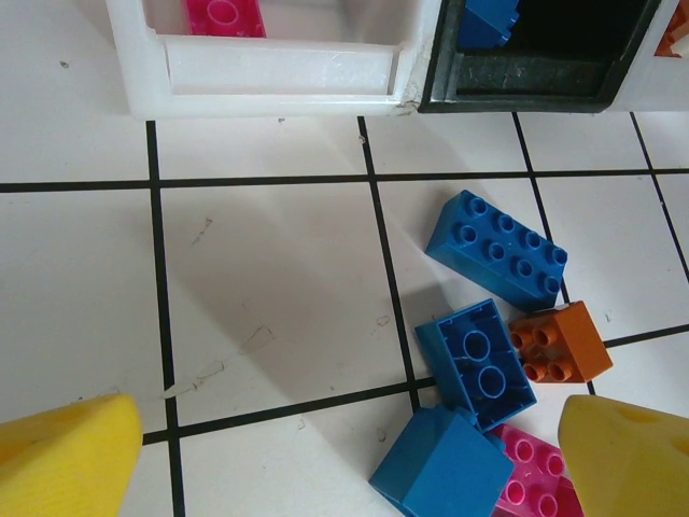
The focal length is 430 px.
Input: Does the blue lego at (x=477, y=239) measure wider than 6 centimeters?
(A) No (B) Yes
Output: (A) No
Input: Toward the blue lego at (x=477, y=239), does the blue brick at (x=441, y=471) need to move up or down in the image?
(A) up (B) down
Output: (A) up
